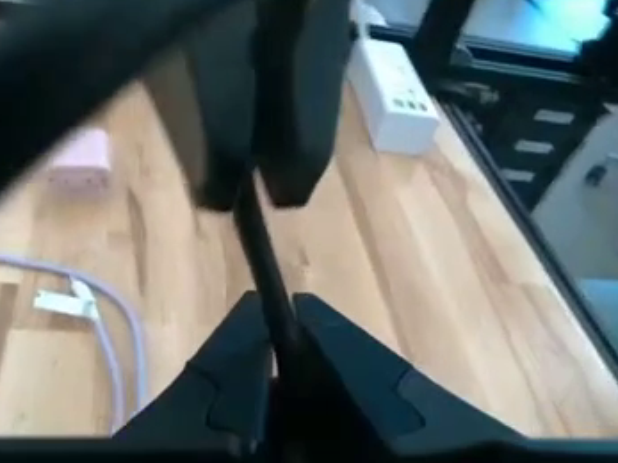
1. So is point <613, 95> further from the camera than 31 cm, would you say?
Yes.
2. Nearer to camera: point <84, 376>, or point <40, 225>?
Point <84, 376>.
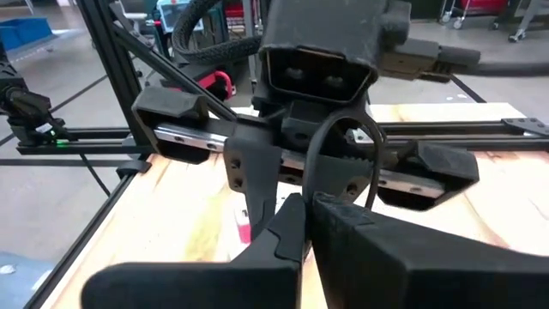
3. So is point <130, 204> further from the camera than 20 cm, would you say?
Yes.
4. Nearer to camera: point <438, 57>, or point <380, 206>?
Point <438, 57>.
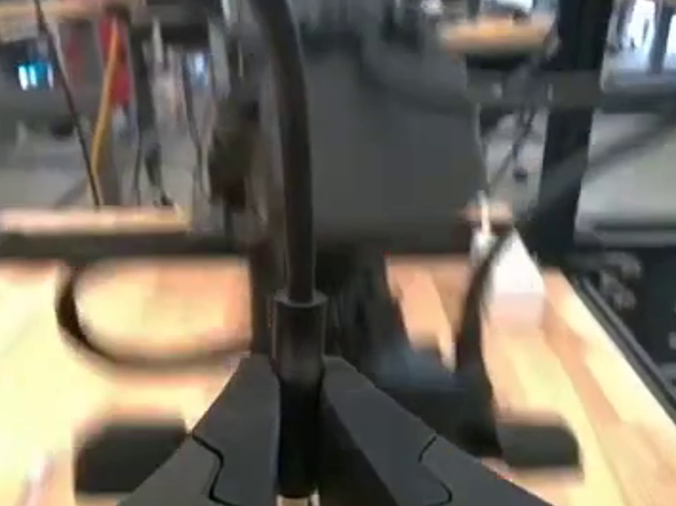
5. So is point <616, 495> further from the camera than 20 cm, would you say?
Yes.
6. Nearer to camera: point <435, 484>, or point <195, 265>?
Point <435, 484>.
